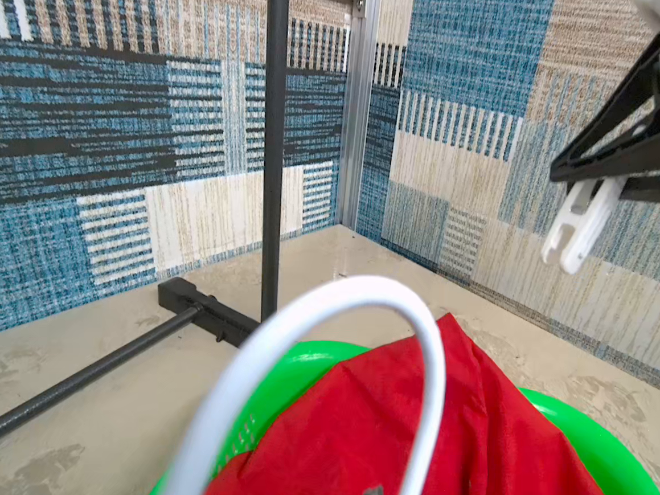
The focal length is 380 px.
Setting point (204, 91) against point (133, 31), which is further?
point (204, 91)

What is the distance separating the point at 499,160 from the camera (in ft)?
1.741

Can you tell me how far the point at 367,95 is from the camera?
677mm

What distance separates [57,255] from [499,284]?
57.8 cm

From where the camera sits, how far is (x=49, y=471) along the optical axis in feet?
0.936

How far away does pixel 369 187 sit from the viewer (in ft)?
2.373

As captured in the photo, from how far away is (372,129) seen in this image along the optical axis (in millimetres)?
688

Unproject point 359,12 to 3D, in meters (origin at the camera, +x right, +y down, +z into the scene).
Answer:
(0.052, -0.360, 0.639)

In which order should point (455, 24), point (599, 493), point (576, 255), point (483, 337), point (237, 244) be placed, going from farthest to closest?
point (237, 244) > point (455, 24) > point (483, 337) > point (599, 493) > point (576, 255)

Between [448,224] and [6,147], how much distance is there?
1.772 ft

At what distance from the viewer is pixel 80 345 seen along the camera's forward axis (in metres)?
0.410

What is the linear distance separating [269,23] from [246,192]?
1.174 ft

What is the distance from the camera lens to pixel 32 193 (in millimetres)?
457

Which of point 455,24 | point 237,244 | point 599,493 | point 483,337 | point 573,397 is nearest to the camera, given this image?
point 599,493

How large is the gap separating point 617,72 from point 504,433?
0.417 metres

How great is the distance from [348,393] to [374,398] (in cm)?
1.9

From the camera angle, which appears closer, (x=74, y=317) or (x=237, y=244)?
(x=74, y=317)

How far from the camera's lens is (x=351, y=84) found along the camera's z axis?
2.255 ft

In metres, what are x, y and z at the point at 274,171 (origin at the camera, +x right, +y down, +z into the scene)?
(-0.045, -0.062, 0.351)

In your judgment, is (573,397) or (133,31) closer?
(573,397)

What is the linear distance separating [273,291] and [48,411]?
189 millimetres

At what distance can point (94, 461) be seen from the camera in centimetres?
29.2

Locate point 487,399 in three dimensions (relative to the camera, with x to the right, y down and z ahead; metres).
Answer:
(0.110, 0.099, 0.250)
